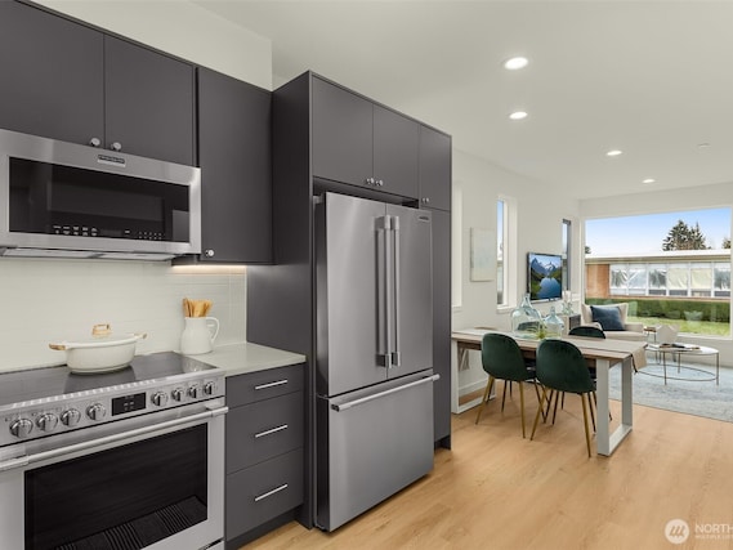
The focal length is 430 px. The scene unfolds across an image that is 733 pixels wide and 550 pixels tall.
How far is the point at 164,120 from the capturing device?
83.5 inches

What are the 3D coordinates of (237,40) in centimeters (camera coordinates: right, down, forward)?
(-79, -143, 264)

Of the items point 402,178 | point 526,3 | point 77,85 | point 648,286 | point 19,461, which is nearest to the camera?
point 19,461

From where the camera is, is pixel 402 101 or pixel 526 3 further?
pixel 402 101

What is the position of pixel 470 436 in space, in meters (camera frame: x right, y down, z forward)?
(0.88, 1.35, 3.60)

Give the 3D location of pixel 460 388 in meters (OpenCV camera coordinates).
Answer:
(1.02, 1.23, 4.65)

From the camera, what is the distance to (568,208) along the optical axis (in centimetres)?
740

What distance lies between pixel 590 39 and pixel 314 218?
202cm

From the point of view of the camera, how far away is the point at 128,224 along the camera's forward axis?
6.48 feet

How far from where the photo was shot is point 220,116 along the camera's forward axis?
2.32m

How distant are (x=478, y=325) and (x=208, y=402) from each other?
12.3 feet

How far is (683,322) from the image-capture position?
7.06 meters

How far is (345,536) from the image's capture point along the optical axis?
2.24 meters

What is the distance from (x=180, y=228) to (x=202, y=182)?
292mm

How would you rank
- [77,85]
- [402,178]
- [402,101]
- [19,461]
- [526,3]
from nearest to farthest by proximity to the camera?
1. [19,461]
2. [77,85]
3. [526,3]
4. [402,178]
5. [402,101]

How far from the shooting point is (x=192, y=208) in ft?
7.09

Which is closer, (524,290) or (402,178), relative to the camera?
(402,178)

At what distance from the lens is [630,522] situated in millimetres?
2354

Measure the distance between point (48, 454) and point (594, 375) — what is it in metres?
3.81

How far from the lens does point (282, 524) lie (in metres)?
2.33

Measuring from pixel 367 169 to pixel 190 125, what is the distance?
100cm

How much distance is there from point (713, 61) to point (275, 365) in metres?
3.40

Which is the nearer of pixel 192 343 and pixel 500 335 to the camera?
pixel 192 343
